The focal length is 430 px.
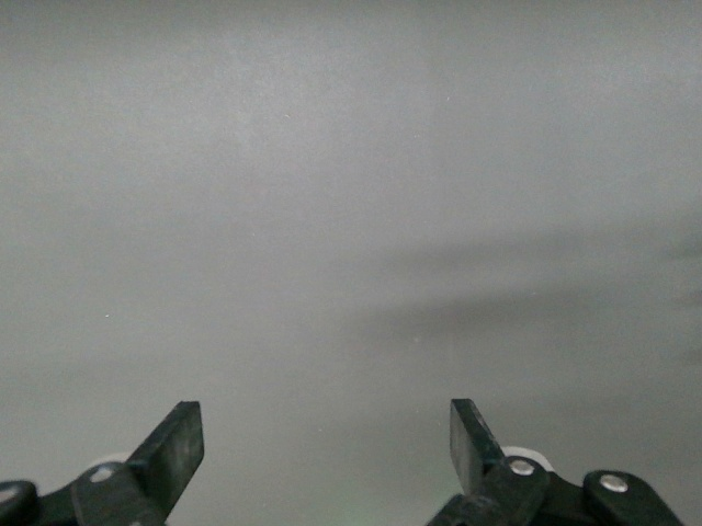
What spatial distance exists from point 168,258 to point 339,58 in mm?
312

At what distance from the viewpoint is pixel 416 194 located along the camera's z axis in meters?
0.501

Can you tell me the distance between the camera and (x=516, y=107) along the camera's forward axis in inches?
18.67

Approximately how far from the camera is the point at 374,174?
0.496m

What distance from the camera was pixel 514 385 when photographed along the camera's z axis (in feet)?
1.835

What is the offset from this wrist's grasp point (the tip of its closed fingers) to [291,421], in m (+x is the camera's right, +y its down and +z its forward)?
(-0.076, 0.148, 0.416)

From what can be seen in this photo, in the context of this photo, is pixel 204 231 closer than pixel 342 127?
No

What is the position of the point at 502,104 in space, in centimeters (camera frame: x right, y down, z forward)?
(16.6, -18.3, 47.4)

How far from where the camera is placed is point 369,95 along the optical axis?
47.4 cm

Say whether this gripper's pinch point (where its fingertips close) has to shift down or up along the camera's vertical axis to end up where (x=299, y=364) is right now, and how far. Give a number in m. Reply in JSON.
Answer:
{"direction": "down", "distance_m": 0.065}

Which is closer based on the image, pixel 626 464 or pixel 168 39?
pixel 168 39

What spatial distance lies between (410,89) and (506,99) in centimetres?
10.7

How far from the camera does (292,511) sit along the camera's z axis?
61.8cm

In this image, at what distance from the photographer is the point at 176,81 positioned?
0.475 metres

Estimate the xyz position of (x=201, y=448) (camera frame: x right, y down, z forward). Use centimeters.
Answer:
(-5.6, 6.6, 15.4)

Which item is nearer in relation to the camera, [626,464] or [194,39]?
[194,39]

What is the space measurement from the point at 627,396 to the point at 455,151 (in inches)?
15.69

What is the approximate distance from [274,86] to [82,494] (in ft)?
1.495

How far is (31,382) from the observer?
57.3 cm

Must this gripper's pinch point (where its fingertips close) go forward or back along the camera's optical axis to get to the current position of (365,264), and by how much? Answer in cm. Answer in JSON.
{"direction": "forward", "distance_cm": 35.9}

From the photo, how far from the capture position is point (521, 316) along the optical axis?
0.536m

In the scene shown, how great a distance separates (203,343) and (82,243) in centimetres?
19.3

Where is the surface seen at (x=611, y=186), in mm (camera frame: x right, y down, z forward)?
(301, -95, 493)

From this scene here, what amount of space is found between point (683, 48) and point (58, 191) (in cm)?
72.8

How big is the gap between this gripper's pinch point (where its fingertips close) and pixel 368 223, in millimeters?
366
